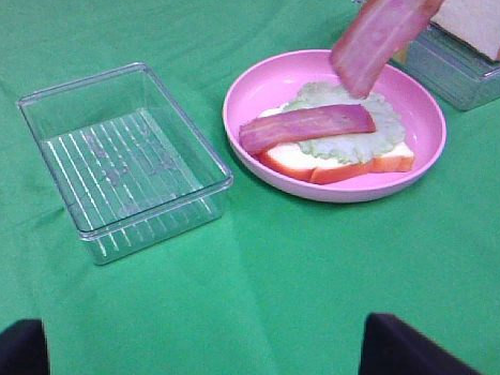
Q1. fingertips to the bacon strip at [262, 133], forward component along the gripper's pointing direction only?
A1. 15.6 in

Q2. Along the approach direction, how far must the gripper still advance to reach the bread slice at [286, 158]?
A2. 14.5 in

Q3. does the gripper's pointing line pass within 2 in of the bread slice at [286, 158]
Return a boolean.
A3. false

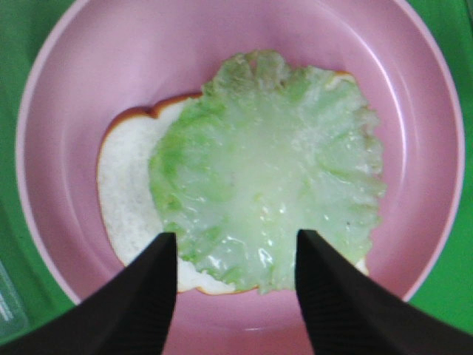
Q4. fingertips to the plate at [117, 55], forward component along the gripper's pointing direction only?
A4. 3.2 in

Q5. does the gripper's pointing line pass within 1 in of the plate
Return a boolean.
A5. false

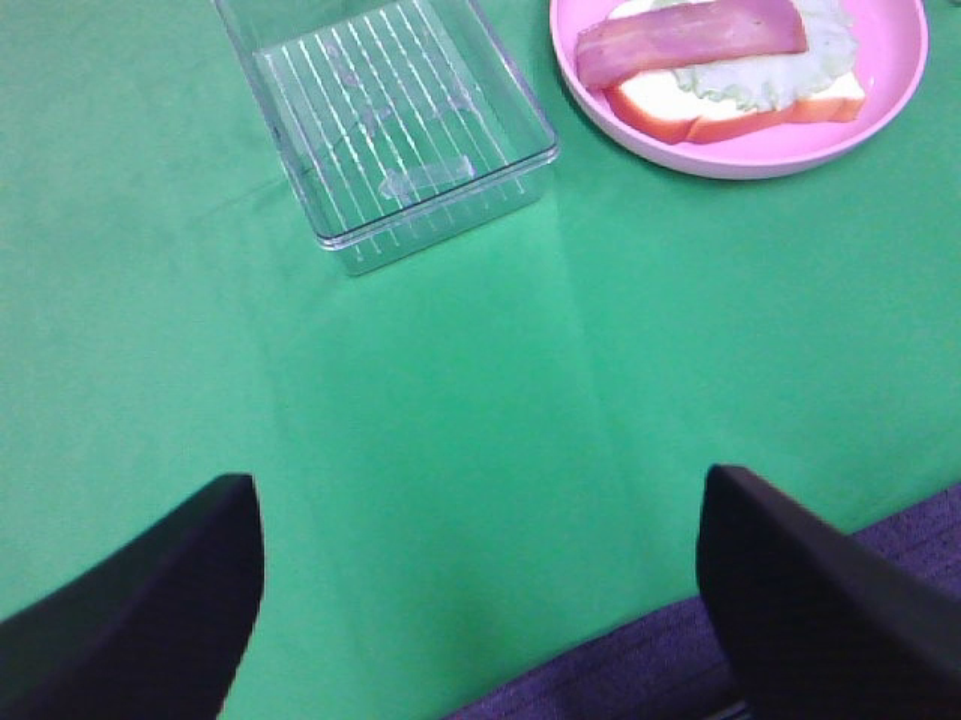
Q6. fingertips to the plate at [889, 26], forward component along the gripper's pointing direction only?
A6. 14.4 in

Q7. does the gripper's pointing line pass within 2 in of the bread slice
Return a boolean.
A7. false

